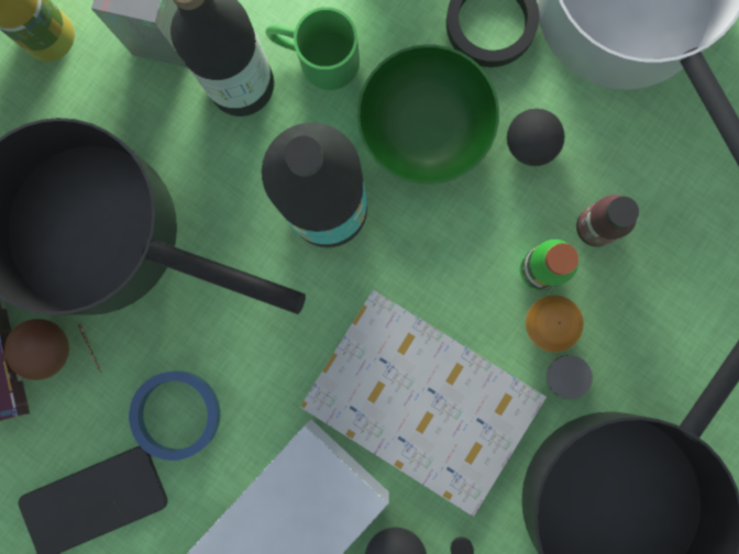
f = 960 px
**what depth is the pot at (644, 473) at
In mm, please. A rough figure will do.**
Measured from the camera, the pot at (644, 473) is 1045 millimetres away.

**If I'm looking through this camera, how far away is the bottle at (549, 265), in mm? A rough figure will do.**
The bottle at (549, 265) has a depth from the camera of 929 millimetres.

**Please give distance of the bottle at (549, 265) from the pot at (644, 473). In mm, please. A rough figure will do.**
The 3D distance between the bottle at (549, 265) and the pot at (644, 473) comes to 280 millimetres.

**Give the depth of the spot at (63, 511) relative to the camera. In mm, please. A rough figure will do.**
The spot at (63, 511) lies at roughly 1051 millimetres from the camera.

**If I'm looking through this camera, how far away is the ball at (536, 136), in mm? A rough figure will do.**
Relative to the camera, the ball at (536, 136) sits at a depth of 1015 millimetres.

